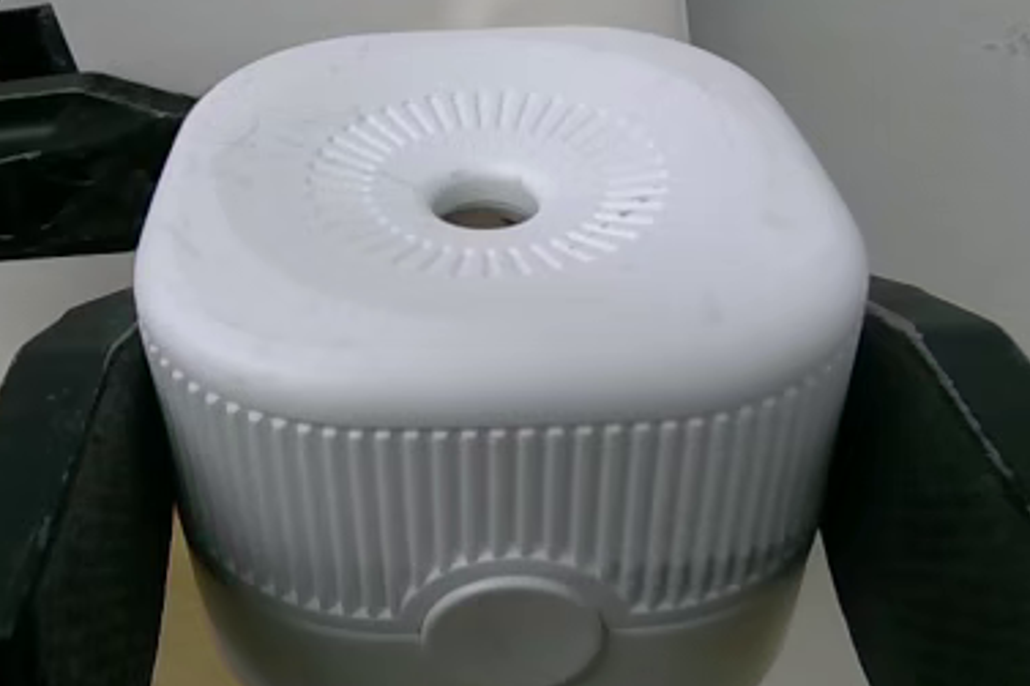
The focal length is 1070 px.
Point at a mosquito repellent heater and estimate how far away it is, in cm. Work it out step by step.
Position in the image: (504, 302)
Edges: (170, 437), (831, 437)
Size in pixels = 831 - 170 = 661 px
True size ≈ 4.8 cm
Distance = focal length × true size / size in pixels = 1070 × 4.8 / 661 = 7.8 cm
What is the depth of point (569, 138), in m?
0.095
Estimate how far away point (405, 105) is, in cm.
10.1
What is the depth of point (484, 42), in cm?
10.9
